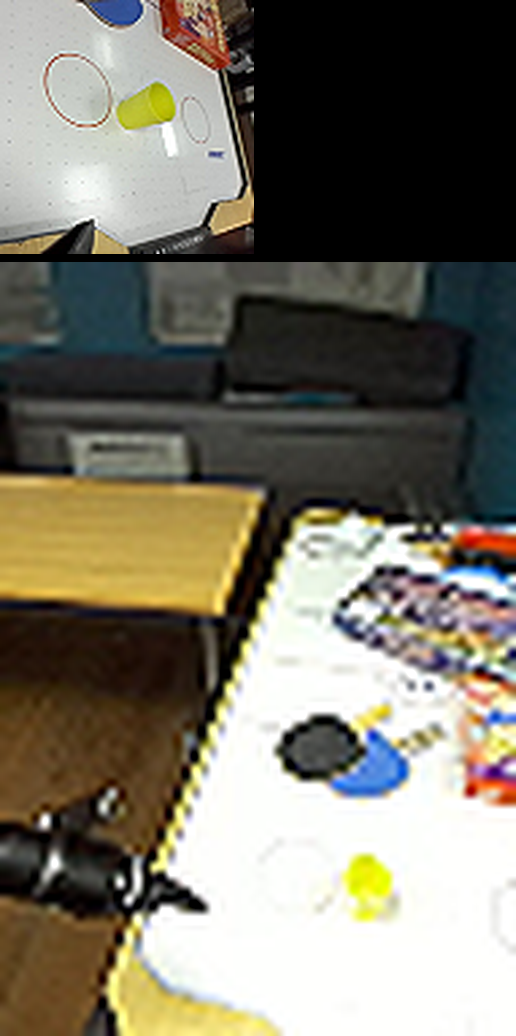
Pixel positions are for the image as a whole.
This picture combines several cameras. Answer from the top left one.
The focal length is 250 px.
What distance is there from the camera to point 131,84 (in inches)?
19.31

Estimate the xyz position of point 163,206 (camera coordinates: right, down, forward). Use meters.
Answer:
(0.068, 0.149, 0.456)

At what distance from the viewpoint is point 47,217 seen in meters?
0.308

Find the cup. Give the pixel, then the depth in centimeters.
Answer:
(149, 106), 38.4 centimeters

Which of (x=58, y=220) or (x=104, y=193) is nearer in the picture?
(x=58, y=220)

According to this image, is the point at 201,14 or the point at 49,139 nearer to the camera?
the point at 49,139

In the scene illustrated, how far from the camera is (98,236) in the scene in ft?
1.088

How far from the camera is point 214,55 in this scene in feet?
2.336

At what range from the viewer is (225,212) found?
56.3cm

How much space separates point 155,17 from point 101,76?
0.944 ft

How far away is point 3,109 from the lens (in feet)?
1.012

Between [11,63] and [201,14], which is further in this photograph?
[201,14]

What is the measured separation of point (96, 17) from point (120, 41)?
66mm

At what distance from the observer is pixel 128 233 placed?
38.5 cm

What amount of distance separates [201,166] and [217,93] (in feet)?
0.948

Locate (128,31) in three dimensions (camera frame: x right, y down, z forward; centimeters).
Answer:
(0.3, -20.8, 53.0)

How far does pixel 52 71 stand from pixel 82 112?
76 mm

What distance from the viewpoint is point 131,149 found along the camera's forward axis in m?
0.442
